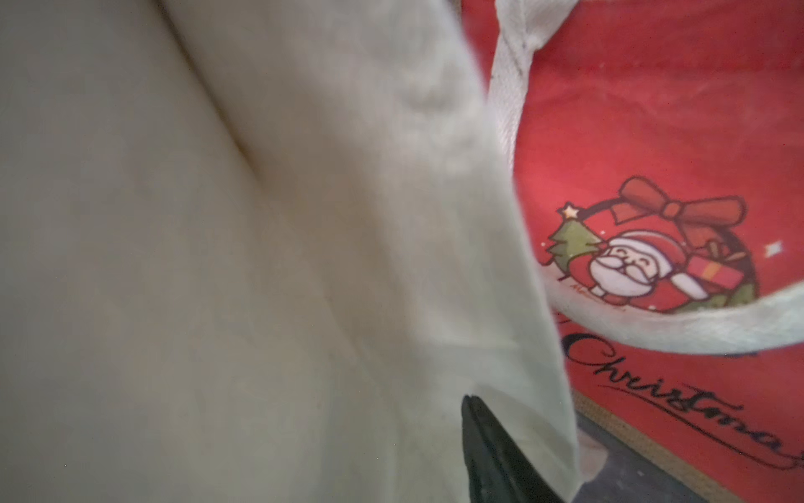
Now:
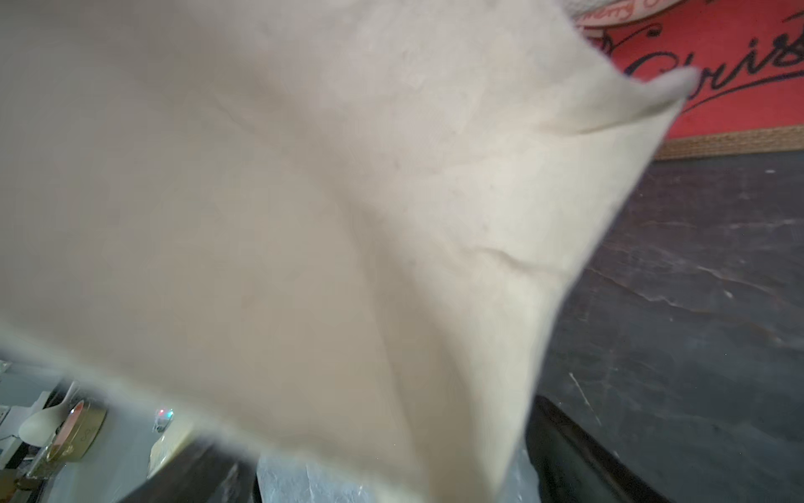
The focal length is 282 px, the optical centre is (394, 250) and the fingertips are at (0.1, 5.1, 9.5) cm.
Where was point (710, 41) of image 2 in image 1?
[638, 359]
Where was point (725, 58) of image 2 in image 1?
[642, 375]
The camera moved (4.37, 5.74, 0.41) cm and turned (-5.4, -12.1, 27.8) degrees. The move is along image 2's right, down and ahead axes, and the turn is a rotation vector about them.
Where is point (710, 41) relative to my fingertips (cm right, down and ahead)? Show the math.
Same point in image 1: (638, 359)
Lens distortion: small, but non-square pixels can throw off triangulation
Depth by eye ≈ 14.1 cm
Right of the camera ≈ 15.9 cm
Down from the camera ≈ -9.8 cm
Offset = (right, down, depth) - fingertips = (15.9, -9.8, 14.1) - (0.1, 5.1, 9.5) = (15.8, -14.9, 4.6) cm
Between the fingers? no
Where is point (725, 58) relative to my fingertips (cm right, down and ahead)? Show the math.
Same point in image 1: (642, 375)
Lens distortion: small, but non-square pixels can throw off triangulation
Depth by eye ≈ 14.2 cm
Right of the camera ≈ 16.7 cm
Down from the camera ≈ -9.0 cm
Offset = (right, down, depth) - fingertips = (16.7, -9.0, 14.2) - (0.1, 5.1, 9.5) = (16.6, -14.1, 4.7) cm
Between the fingers? no
